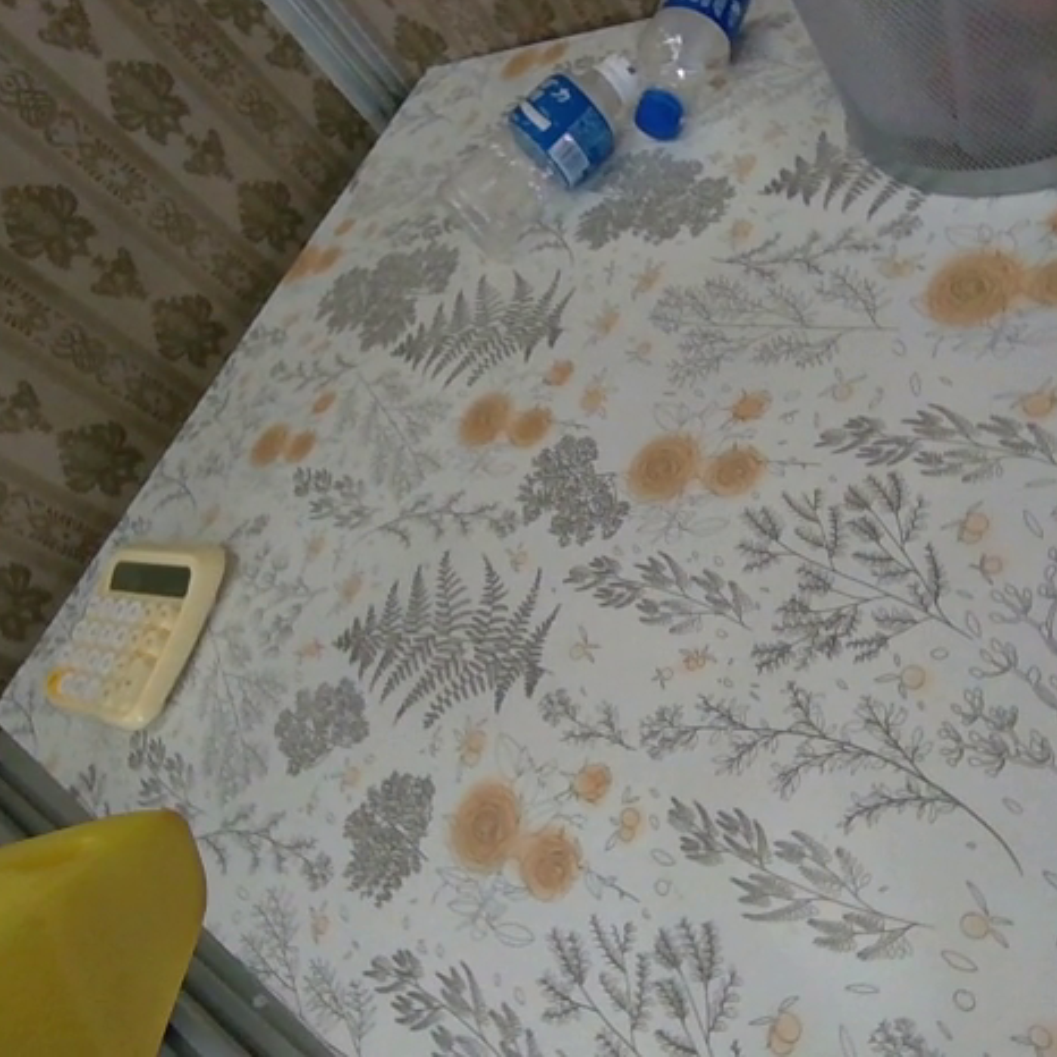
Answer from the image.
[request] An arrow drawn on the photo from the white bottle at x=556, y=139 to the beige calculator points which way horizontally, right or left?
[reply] left
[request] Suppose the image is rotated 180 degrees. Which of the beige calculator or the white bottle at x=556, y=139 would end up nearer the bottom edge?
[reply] the white bottle
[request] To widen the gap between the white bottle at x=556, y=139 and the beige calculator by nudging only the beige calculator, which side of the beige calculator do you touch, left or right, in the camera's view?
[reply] right
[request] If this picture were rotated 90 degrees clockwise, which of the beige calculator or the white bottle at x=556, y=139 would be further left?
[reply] the beige calculator
